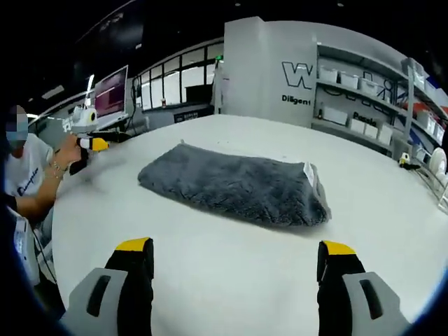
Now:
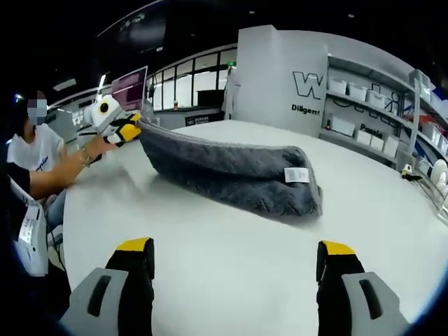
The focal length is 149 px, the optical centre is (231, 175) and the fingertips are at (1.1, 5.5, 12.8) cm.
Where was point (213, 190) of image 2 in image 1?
[207, 195]
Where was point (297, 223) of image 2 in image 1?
[306, 232]
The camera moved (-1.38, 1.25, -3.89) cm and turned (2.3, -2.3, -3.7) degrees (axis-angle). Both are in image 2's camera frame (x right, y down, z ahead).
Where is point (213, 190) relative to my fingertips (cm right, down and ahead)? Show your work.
Match in image 1: (207, 195)
Lens distortion: small
Without the rotation = (207, 195) rotated by (-2.3, 2.3, 3.7) degrees = (212, 200)
Parallax in y = 200 − 190 = 10 px
Pixels from centre = 200 − 175 = 25 px
Depth = (focal length × move down − pixels from centre × move ahead) / parallax = (149 × 1.25 − 25 × (-3.89)) / 10 = (186.25 − (-97.25)) / 10 = 283.5 / 10 = 28.4 cm
Right of the camera ≈ -3.5 cm
Down from the camera ≈ 3.0 cm
Offset = (right, down, depth) − fingertips = (-3.5, 3.0, 28.4) − (1.1, 5.5, 12.8) = (-4.6, -2.5, 15.6) cm
Would closing now pinch that exact spot? no
